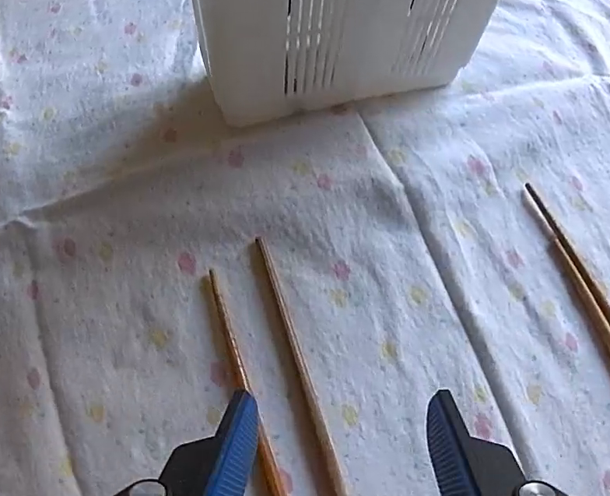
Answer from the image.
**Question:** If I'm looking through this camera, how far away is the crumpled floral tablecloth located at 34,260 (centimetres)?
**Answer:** 20.3

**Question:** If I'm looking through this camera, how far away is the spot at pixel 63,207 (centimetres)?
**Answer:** 21.3

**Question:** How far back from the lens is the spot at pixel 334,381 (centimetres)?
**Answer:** 18.9

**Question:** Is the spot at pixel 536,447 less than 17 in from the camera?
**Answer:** yes

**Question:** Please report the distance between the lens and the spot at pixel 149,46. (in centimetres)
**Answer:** 25.8

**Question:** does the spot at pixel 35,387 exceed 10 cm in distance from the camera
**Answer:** yes

